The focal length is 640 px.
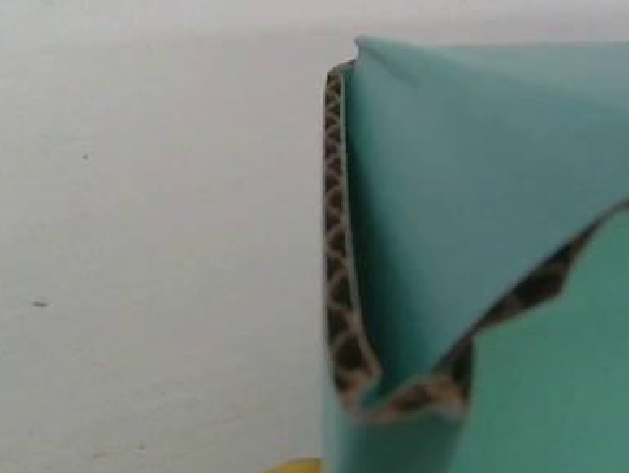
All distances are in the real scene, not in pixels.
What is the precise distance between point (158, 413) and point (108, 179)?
52 mm

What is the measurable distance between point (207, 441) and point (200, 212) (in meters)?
0.049

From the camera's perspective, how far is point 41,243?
0.437ft

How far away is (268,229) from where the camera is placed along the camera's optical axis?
14.3 cm

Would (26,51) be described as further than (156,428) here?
Yes

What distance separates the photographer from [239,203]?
0.144 metres

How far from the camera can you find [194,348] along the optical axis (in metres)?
0.131

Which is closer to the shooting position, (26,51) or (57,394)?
(57,394)

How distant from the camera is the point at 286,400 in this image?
0.130 meters

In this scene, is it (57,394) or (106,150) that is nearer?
(57,394)

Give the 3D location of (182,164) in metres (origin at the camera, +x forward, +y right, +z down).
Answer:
(0.145, -0.030, -0.016)

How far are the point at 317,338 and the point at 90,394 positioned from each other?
4.7cm

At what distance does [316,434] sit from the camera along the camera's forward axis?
12.8 centimetres

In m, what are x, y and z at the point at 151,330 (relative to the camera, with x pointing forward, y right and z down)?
(0.131, -0.033, 0.019)

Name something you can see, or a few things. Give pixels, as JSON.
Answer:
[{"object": "paper box", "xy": [589, 355]}]

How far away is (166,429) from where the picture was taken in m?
0.124

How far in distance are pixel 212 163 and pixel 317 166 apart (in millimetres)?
25

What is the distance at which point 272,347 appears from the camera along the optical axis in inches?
5.25
